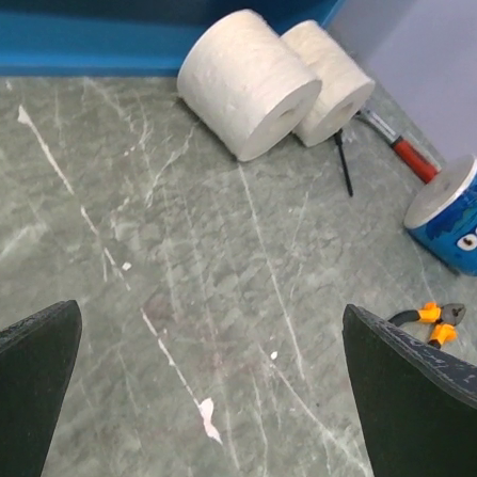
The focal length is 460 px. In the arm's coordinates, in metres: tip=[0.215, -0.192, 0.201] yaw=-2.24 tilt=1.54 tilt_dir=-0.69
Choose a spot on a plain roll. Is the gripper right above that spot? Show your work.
Plain roll: pixel (250, 88)
Where the gripper would land: (80, 450)
Error right in the picture ≈ 0.074 m
Error up in the picture ≈ 0.308 m
Picture right, in the arm's axes = (cos(yaw), sin(yaw)) = (cos(-2.24), sin(-2.24)) = (-0.620, -0.784)
Picture up, in the arm's axes = (-sin(yaw), cos(yaw)) = (0.784, -0.620)
Move = error right × picture right + error up × picture up = 0.074 × (-0.620, -0.784) + 0.308 × (0.784, -0.620) = (0.196, -0.249) m
New position = tip + move = (0.215, -0.192) + (0.196, -0.249) = (0.411, -0.441) m
Distance to move = √(0.196² + (-0.249)²) = 0.317 m
Lined up (within 0.02 m)? 0.317 ≥ 0.02, so no
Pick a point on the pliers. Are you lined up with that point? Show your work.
Pliers: pixel (444, 315)
Where the gripper would land: (80, 450)
Error right in the picture ≈ 0.358 m
Error up in the picture ≈ 0.181 m
Picture right, in the arm's axes = (cos(yaw), sin(yaw)) = (cos(-2.24), sin(-2.24)) = (-0.620, -0.784)
Picture up, in the arm's axes = (-sin(yaw), cos(yaw)) = (0.784, -0.620)
Move = error right × picture right + error up × picture up = 0.358 × (-0.620, -0.784) + 0.181 × (0.784, -0.620) = (-0.080, -0.393) m
New position = tip + move = (0.215, -0.192) + (-0.080, -0.393) = (0.135, -0.585) m
Distance to move = √((-0.080)² + (-0.393)²) = 0.401 m
Lined up (within 0.02 m)? 0.401 ≥ 0.02, so no
